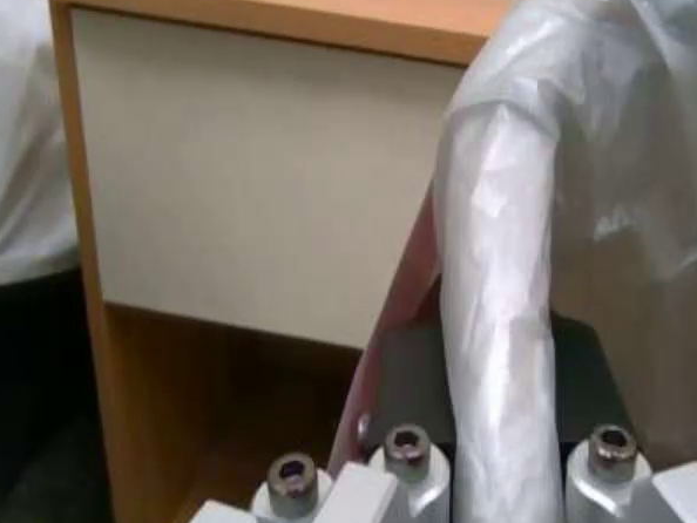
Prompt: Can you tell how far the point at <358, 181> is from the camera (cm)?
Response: 35.1 cm

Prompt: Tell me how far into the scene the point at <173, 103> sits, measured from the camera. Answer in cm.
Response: 36.3 cm

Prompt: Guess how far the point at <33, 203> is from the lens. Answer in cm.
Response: 44.6 cm

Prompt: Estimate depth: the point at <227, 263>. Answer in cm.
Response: 39.3 cm

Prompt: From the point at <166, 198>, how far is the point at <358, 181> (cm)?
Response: 12.7 cm

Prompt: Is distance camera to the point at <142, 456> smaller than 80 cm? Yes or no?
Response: yes

